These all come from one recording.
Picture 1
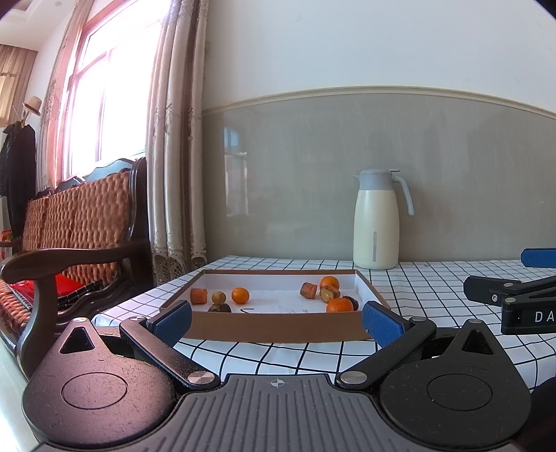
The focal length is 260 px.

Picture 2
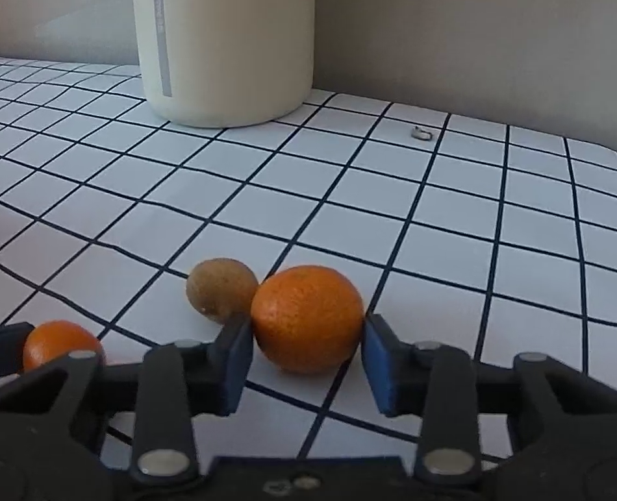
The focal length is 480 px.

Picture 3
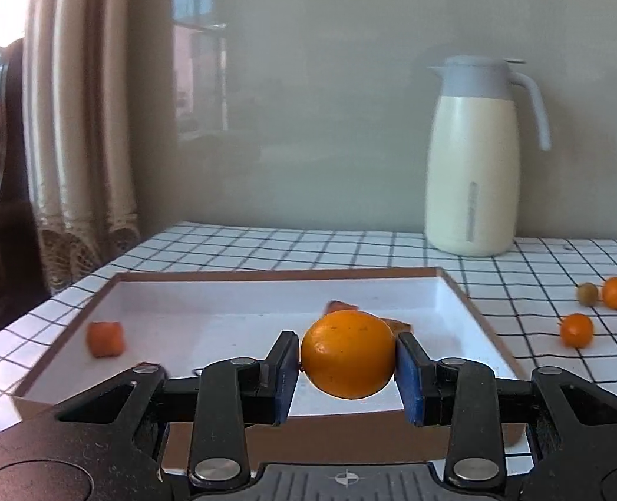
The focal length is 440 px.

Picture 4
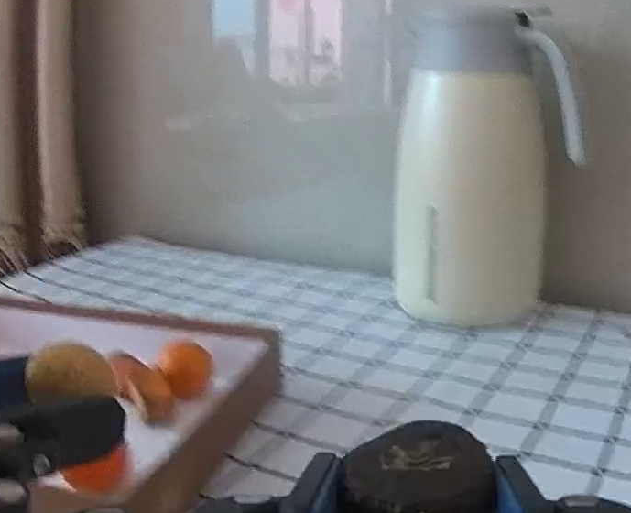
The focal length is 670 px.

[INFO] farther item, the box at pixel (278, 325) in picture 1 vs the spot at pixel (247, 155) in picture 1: The spot at pixel (247, 155) in picture 1.
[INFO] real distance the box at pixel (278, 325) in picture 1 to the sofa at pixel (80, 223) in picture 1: 118cm.
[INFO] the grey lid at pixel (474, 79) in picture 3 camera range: 52cm.
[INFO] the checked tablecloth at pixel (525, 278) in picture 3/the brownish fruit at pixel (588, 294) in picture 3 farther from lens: The checked tablecloth.
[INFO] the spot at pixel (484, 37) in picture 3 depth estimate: 59cm.
